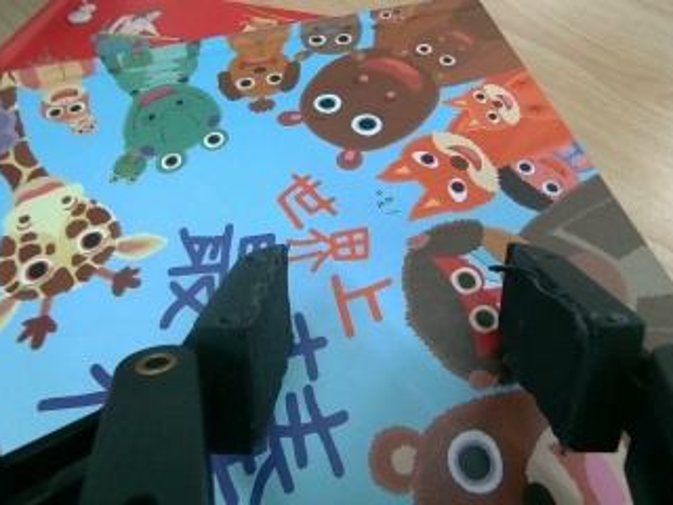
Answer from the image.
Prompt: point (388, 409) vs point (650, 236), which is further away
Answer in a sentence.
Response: Measured from the camera, the farther of point (388, 409) and point (650, 236) is point (650, 236).

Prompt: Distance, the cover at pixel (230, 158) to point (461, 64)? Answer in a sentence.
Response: Measured in 3D, the distance from the cover at pixel (230, 158) to point (461, 64) is 8.6 cm.

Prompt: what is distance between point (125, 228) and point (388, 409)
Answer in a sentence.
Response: The distance of point (125, 228) from point (388, 409) is about 8.5 cm.

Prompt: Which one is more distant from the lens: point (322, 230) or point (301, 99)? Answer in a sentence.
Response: Between point (301, 99) and point (322, 230), the one that lies farther from the camera is point (301, 99).

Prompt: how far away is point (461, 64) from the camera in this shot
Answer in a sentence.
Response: The z-distance from the camera to point (461, 64) is 15.6 cm.

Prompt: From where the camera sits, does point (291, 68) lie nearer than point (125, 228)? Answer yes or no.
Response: no

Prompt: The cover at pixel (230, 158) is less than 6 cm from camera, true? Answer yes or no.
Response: no

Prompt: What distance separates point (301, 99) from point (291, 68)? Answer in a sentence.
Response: Point (291, 68) lies at a distance from point (301, 99) of about 1.6 cm.

